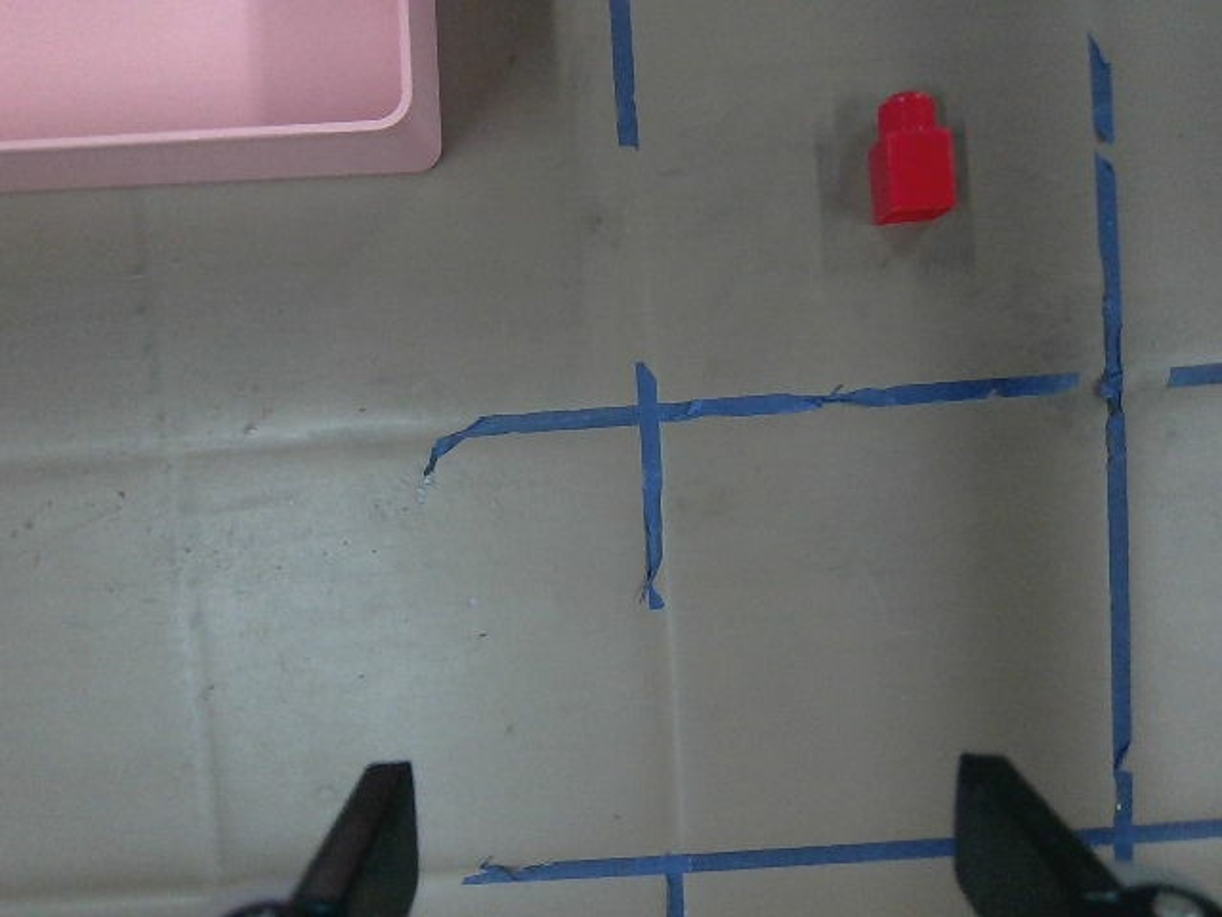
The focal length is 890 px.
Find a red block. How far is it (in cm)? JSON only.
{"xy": [913, 151], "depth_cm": 41.7}
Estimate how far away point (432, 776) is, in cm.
47.3
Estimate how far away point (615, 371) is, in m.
0.457
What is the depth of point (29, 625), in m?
0.471
